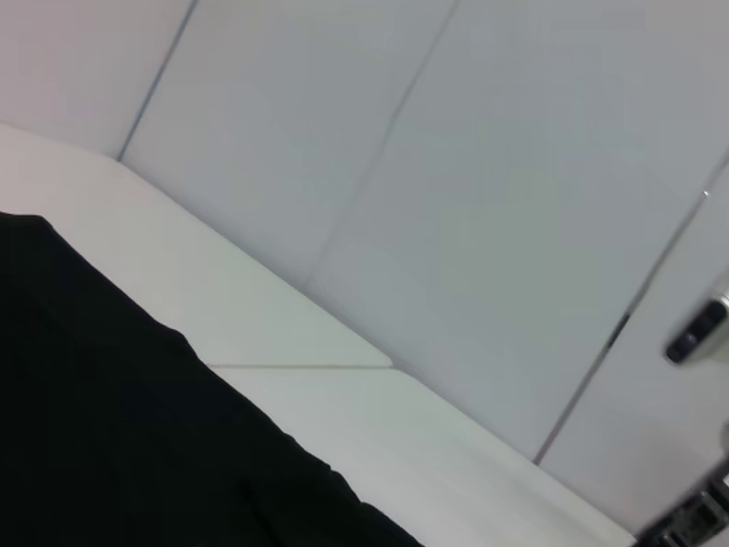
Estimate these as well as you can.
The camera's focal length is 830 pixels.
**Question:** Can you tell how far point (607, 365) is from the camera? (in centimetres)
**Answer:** It's roughly 88.4 cm from the lens.

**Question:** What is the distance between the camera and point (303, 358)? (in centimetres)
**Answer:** Looks like 82.3 cm.

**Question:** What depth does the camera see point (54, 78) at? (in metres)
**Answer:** About 1.068 m.

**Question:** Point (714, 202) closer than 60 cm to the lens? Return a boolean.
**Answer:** False

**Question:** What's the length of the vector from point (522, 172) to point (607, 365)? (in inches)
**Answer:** Around 9.2 in.

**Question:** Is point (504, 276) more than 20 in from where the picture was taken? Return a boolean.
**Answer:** True

